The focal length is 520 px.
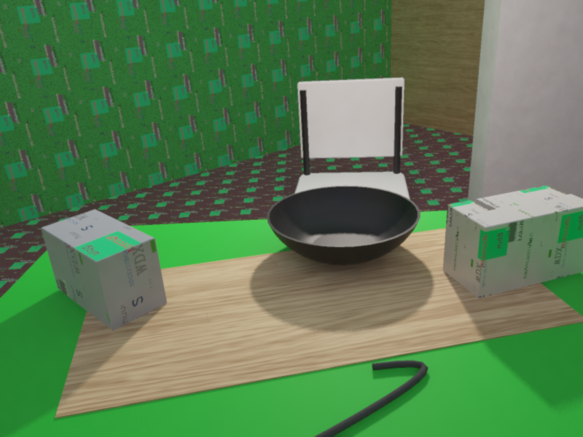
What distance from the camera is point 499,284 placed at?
0.505 metres

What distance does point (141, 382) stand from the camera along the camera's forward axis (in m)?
0.423

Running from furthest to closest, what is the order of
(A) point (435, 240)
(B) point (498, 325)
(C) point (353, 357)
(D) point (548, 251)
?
(A) point (435, 240) > (D) point (548, 251) > (B) point (498, 325) > (C) point (353, 357)

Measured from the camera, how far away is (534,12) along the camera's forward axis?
1.776 metres

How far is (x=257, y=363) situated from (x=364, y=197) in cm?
30.4

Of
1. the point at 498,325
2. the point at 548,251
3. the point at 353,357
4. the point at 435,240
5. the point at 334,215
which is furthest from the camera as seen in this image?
the point at 334,215

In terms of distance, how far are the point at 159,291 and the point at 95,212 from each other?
0.417ft

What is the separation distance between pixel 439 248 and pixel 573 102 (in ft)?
5.326

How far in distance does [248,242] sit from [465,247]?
0.267m

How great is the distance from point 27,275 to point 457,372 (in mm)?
487

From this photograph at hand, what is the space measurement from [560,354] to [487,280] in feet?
0.312

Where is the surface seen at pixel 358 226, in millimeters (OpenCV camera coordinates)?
(85, 10, 657)

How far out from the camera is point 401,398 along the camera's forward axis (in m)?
0.391

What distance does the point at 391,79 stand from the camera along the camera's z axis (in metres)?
2.022

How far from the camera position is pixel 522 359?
1.387 ft

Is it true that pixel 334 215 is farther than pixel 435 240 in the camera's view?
Yes

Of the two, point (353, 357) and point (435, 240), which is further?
point (435, 240)

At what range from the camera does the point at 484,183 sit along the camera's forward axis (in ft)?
6.664

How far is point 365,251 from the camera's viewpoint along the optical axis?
0.528 m

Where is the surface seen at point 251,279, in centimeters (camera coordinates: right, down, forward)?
(-4.4, 6.7, 56.5)

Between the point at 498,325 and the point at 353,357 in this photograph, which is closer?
the point at 353,357

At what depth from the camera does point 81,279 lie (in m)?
0.504

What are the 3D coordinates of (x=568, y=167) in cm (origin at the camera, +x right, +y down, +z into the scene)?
(107.6, -19.7, 200.0)
